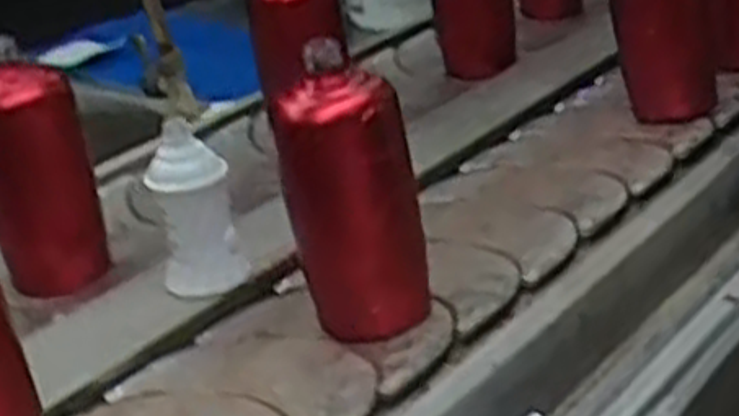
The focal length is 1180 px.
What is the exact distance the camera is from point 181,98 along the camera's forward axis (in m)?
1.401

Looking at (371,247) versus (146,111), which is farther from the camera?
(146,111)

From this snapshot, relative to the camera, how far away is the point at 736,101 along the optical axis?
1098mm

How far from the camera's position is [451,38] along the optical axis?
1316 millimetres

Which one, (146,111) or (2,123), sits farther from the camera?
(146,111)

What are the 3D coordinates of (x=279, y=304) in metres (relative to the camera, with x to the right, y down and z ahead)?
(-0.063, 0.068, 0.846)

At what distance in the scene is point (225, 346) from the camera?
32.23 inches

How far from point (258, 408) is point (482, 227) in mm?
267

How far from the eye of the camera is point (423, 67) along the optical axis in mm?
1420

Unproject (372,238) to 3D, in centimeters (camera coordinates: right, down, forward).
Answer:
(0.2, 2.0, 77.4)

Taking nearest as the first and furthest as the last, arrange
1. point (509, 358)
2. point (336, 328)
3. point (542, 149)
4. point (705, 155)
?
point (509, 358)
point (336, 328)
point (705, 155)
point (542, 149)

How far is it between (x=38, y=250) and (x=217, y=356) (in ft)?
0.695

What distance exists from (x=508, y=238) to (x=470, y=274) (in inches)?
2.67

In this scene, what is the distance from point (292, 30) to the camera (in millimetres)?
1107

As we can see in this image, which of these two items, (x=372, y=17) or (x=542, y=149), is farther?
(x=372, y=17)

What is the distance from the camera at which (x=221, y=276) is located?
0.858 meters

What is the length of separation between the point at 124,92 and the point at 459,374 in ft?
3.454

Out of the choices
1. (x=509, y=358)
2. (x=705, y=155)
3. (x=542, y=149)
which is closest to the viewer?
(x=509, y=358)

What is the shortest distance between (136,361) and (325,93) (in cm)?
22.2

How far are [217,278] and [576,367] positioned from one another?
0.870 feet

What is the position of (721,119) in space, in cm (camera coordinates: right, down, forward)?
(32.6, -8.2, 108.0)

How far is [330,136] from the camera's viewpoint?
738mm

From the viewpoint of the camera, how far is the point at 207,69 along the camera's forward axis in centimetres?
158.3
